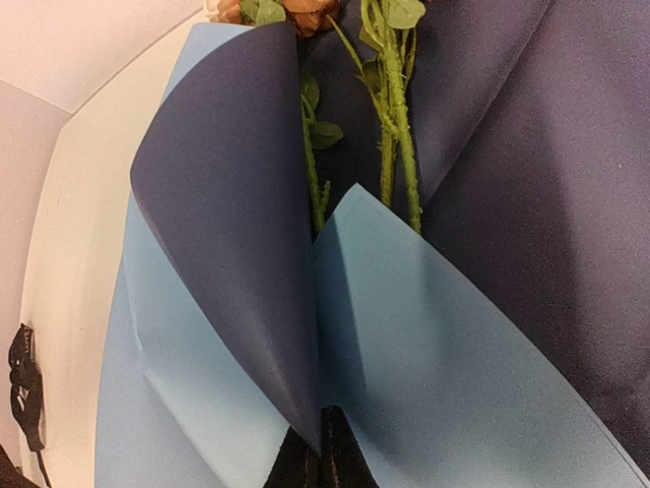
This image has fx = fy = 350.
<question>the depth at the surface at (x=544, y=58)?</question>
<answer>roughly 13.7 cm</answer>
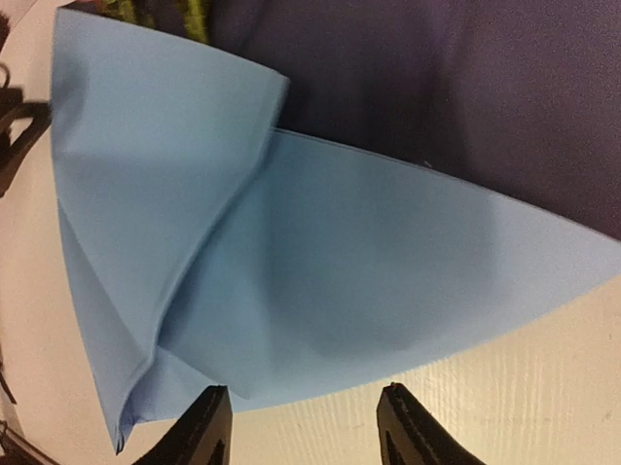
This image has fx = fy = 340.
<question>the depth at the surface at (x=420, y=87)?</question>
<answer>roughly 15.6 cm</answer>
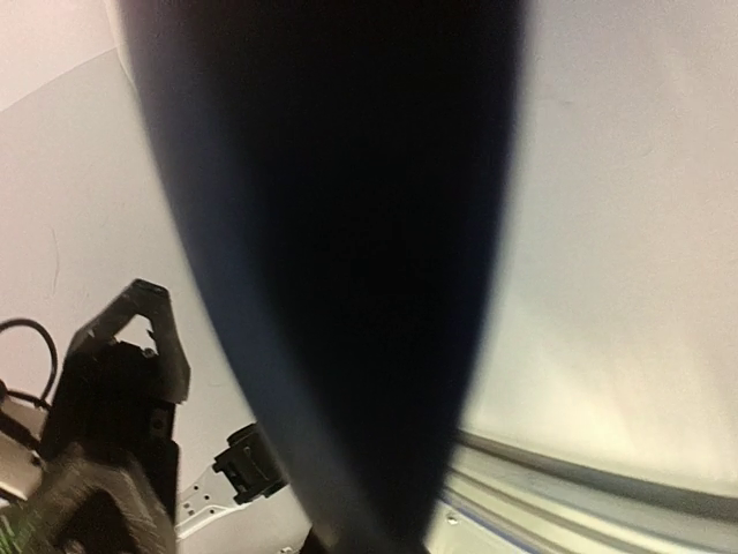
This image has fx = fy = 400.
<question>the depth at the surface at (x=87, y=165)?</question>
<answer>roughly 60.7 cm</answer>
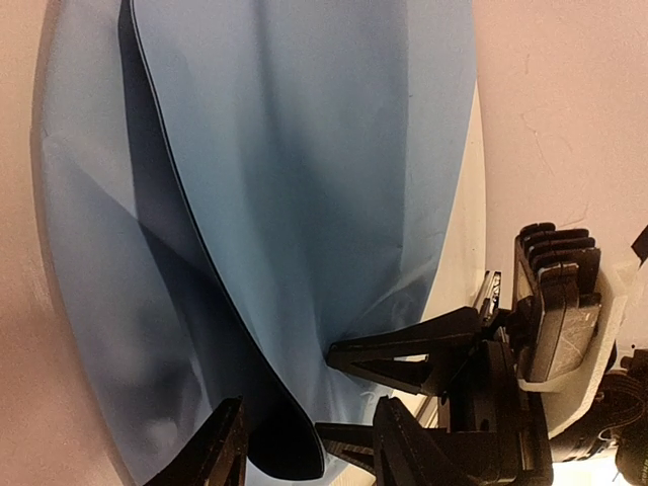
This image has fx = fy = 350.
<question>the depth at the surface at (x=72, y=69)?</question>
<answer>roughly 7.0 cm</answer>
